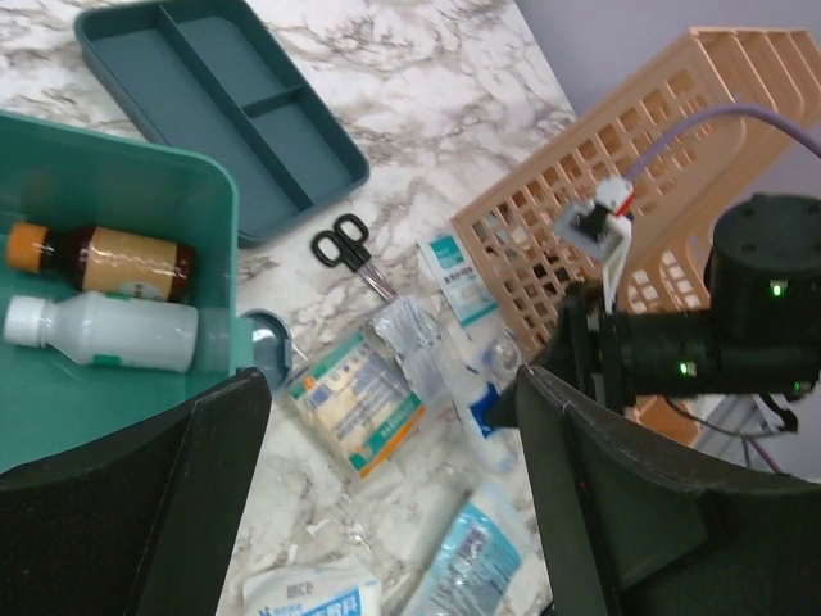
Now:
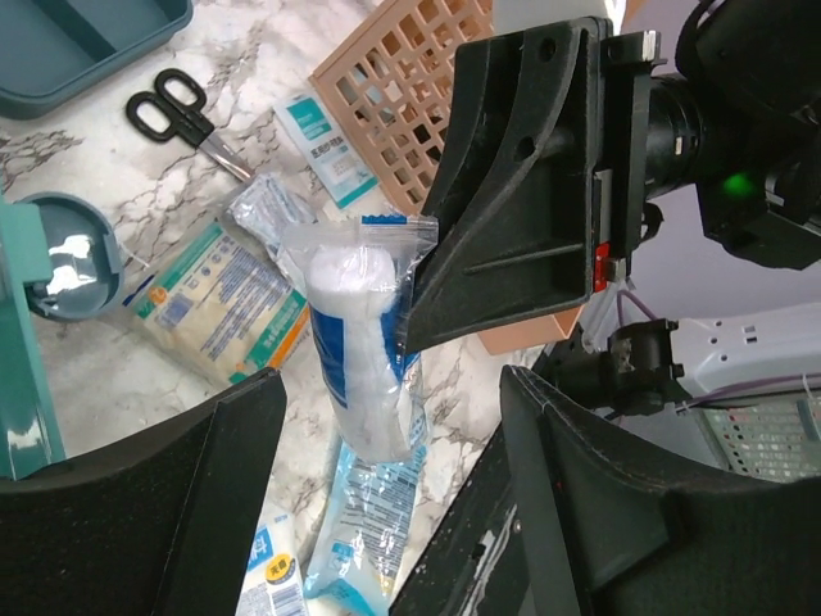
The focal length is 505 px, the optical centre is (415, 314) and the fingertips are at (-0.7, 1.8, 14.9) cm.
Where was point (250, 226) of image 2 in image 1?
[386, 336]
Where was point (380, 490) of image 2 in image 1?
[472, 584]
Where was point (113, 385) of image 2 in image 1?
[265, 447]
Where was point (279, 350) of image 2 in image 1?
[392, 441]
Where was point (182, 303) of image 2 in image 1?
[324, 391]
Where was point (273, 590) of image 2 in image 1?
out of view
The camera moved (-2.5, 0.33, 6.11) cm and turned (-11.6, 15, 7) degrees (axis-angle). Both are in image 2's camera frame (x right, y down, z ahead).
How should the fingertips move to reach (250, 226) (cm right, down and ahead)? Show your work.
In image 1: (386, 336)
Lens distortion: small
Without the rotation = (386, 336) rotated by (11.6, -15, -7) degrees = (243, 243)
Parallax in y = 243 - 226 = 17 px
Pixels from centre = 243 - 314 = -71 px
Depth = (focal length * move down - pixels from centre * move ahead) / parallax = (505 * 0.33 - (-71) * 6.11) / 17 = (166.65 - (-433.81)) / 17 = 600.46 / 17 = 35.3 cm
Right of the camera = (x - centre x) * depth / focal length = (250 - 415) * 35.3 / 505 = -11.5 cm
Down from the camera = (y - centre y) * depth / focal length = (226 - 314) * 35.3 / 505 = -6.2 cm
Offset = (right, down, depth) - fingertips = (-11.5, -6.2, 35.3) - (-0.7, 1.8, 14.9) = (-10.8, -8.0, 20.4) cm
Between the fingers? no
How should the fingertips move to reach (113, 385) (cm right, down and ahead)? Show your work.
In image 1: (265, 447)
Lens distortion: small, but the parallax is too slight for a reliable depth
Depth by eye ~ 28.0 cm
Right of the camera ~ -16.9 cm
Down from the camera ~ 4.0 cm
Offset = (right, down, depth) - fingertips = (-16.9, 4.0, 28.0) - (-0.7, 1.8, 14.9) = (-16.2, 2.2, 13.1) cm
Between the fingers? no
